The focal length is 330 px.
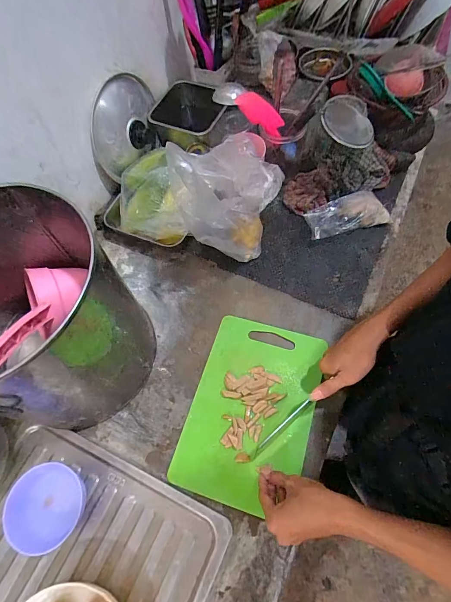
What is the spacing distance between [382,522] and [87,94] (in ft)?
2.644

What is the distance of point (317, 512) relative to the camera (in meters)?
0.407

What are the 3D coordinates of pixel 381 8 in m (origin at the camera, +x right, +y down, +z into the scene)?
(0.398, -0.740, 0.826)

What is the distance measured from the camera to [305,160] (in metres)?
0.756

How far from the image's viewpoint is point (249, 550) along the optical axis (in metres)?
0.479

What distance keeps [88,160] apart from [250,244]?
359mm

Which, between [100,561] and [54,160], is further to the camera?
[54,160]

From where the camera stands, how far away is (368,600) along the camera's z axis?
3.365 ft

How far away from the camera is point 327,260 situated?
66.6 centimetres

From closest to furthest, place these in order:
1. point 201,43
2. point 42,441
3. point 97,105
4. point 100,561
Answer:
point 100,561
point 42,441
point 97,105
point 201,43

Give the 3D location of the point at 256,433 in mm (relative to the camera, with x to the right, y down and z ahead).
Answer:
(52, 218, 538)

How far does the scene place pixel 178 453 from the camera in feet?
1.746

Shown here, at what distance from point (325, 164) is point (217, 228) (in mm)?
288

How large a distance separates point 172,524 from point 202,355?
0.871 ft

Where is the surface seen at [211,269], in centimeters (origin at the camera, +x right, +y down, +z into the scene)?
(-2.9, -6.7, 69.4)

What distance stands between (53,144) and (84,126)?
0.264ft

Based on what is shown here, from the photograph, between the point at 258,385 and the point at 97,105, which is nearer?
the point at 258,385

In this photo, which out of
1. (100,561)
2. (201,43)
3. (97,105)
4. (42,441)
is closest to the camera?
(100,561)

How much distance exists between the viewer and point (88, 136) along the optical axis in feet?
2.127

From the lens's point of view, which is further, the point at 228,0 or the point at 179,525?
the point at 228,0

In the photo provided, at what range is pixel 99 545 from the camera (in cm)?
50.1

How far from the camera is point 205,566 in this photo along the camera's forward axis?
18.66 inches

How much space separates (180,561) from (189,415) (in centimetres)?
20.2
